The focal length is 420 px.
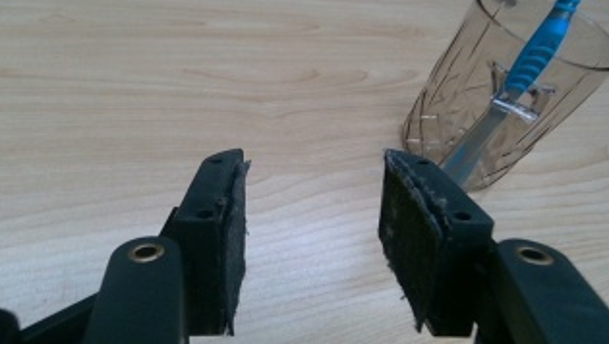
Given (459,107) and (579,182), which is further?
(579,182)

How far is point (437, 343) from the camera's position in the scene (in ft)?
0.66

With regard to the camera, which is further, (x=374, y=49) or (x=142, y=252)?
(x=374, y=49)

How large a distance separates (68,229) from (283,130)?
5.27 inches

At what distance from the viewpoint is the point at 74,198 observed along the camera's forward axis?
19.4 cm

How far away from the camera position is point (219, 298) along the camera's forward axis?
7.8cm

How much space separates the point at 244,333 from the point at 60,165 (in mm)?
124

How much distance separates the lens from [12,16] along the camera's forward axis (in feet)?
0.86

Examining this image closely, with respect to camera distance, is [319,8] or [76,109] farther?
[319,8]

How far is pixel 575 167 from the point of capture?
1.070 ft

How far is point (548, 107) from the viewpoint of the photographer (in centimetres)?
21.3

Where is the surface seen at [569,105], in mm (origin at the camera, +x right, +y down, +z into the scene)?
(131, -33, 217)

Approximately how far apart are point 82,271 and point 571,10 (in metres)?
0.23

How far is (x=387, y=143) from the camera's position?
0.28 m

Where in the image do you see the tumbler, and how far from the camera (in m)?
(511, 82), 0.203 m

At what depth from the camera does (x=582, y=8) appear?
56.7 centimetres

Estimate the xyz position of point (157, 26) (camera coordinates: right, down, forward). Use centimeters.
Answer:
(-10.8, -10.7, 29.6)

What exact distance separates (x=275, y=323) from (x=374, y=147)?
0.447 ft
